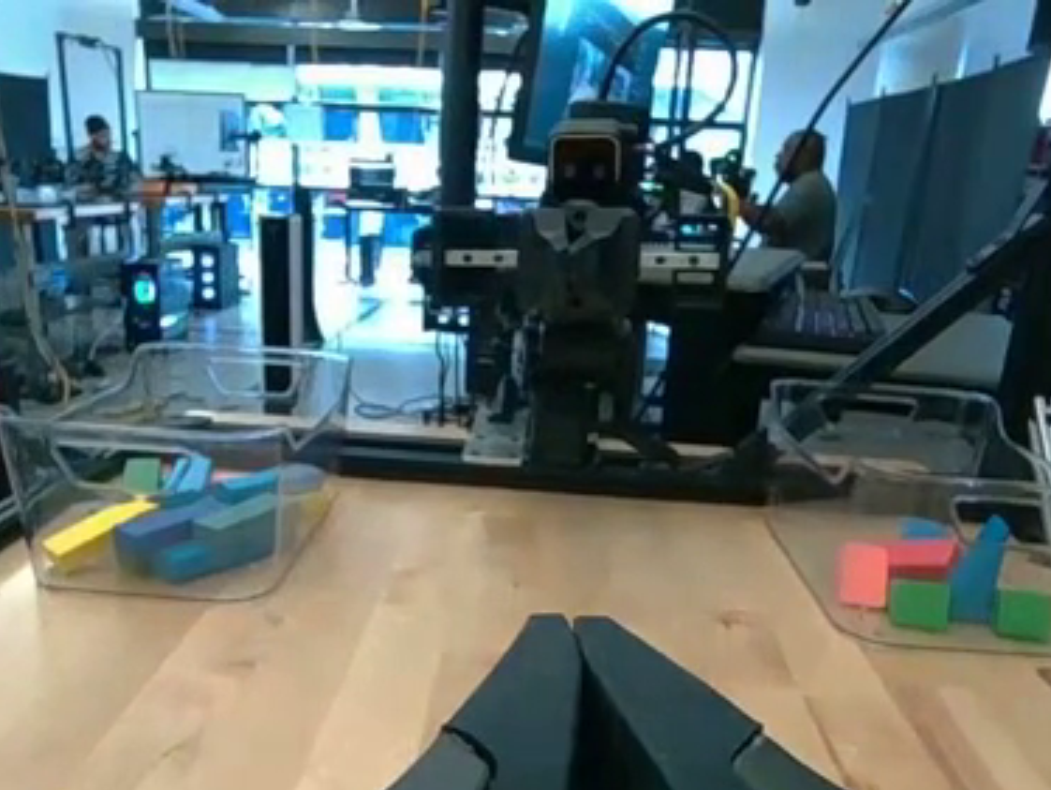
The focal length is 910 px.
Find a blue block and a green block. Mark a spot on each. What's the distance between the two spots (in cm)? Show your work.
Blue block: pixel (984, 560), depth ≈ 51.8 cm
Green block: pixel (914, 600), depth ≈ 53.0 cm
Gap across the image ≈ 4.2 cm
Depth gap = 53.0 − 51.8 = 1.2 cm
Straight-line distance = √(gap across the image² + depth gap²) = √(4.2² + 1.2²) = 4.4 cm
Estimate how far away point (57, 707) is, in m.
0.424
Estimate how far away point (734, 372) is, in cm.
110.2
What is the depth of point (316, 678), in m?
0.460
